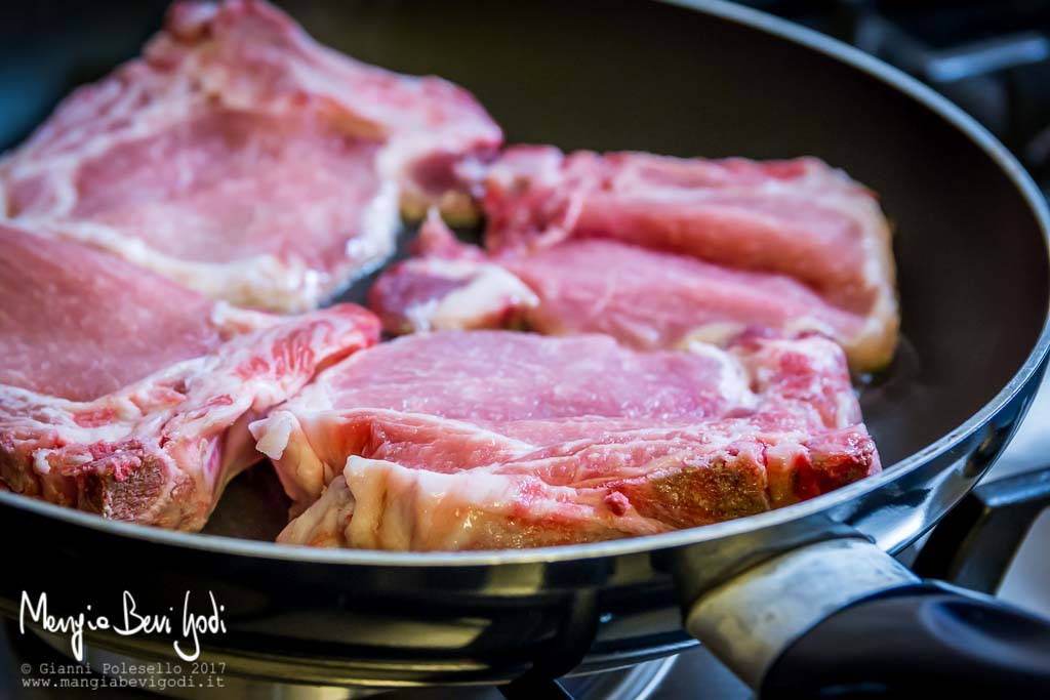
Prompt: The length of the raw meat seen at (558, 440) is what? (Unit: centimetres) Number only.
Response: 13.5

Prompt: Along the viewing direction, how far away is the raw meat seen at (558, 440)? (Unit: centimetres) Number only.
Response: 38.3

